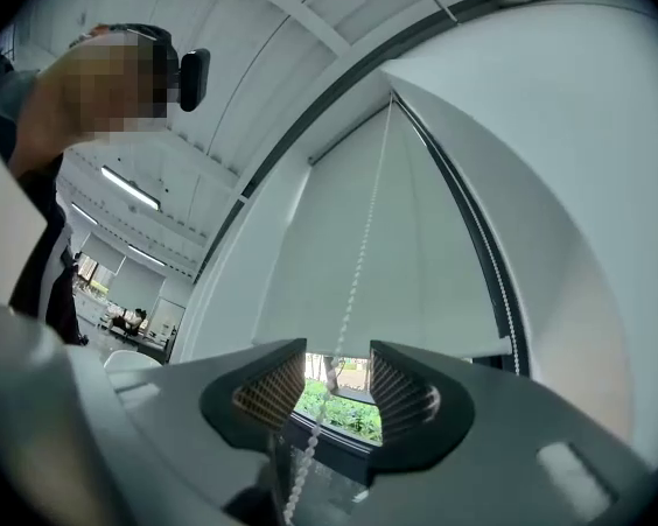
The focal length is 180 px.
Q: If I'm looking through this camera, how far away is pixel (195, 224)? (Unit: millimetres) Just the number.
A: 2485
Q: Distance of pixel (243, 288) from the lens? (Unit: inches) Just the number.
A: 25.3
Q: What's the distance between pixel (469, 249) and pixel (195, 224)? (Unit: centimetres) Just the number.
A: 335.6
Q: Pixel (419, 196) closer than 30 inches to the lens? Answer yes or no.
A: yes
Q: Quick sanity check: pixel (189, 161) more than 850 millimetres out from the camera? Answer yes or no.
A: yes
